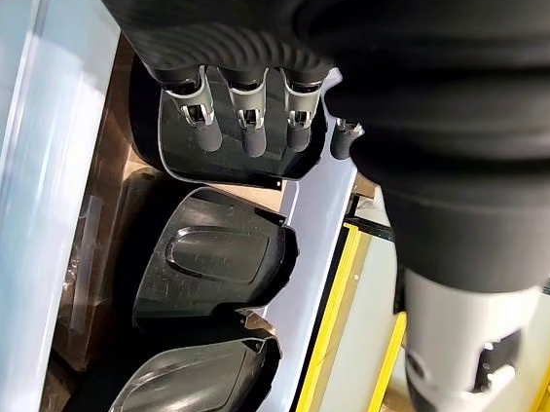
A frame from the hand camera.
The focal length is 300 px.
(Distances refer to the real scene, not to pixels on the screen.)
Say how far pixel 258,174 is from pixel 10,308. About 291 millimetres.
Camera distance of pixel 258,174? 397 millimetres from the camera.
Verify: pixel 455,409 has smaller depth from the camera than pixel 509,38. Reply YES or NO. NO
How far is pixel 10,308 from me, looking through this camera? Around 138 millimetres.
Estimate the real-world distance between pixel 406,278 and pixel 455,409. About 30 millimetres apart.
